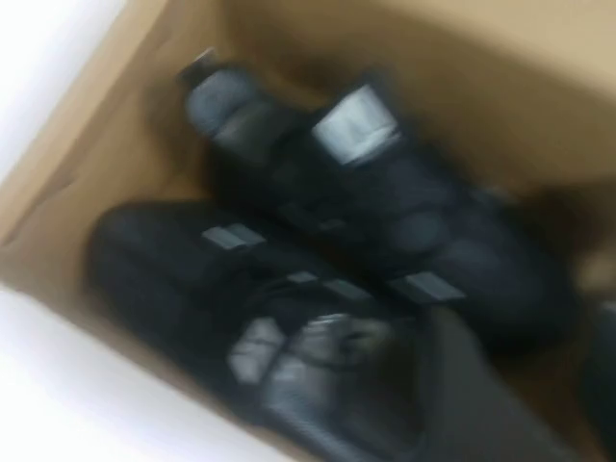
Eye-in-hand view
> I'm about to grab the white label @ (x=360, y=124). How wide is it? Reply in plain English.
Side to side, the width of the white label @ (x=360, y=124) is about 3.6 cm.
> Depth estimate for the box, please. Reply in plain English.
The z-distance from the camera to the box is 29.9 cm.
